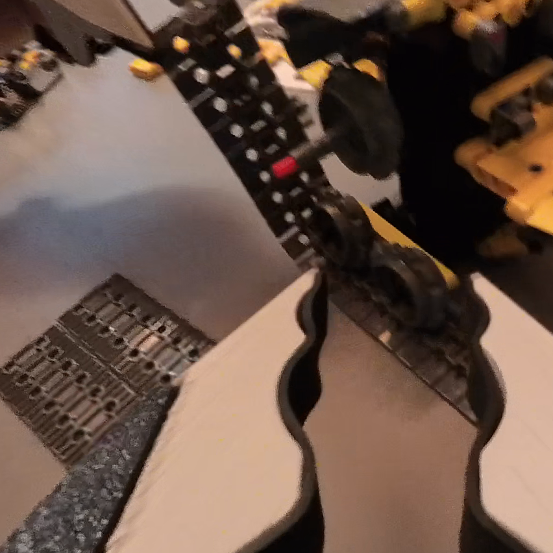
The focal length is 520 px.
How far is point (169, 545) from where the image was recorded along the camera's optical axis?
69 millimetres

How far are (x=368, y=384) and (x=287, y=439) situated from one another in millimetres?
141

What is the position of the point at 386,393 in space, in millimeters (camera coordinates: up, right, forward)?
(-49, 47, 211)

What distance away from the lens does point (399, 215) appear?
0.751 ft

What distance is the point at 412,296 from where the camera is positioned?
209 millimetres

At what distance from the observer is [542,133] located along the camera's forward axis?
6.98 inches

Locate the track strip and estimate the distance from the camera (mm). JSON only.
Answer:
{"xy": [246, 123], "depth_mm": 221}

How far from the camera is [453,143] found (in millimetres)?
188

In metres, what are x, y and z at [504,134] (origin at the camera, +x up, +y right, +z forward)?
(0.046, 0.075, 0.161)

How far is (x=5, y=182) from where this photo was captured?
0.406 meters

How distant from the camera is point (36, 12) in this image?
288mm

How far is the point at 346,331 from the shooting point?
0.239m
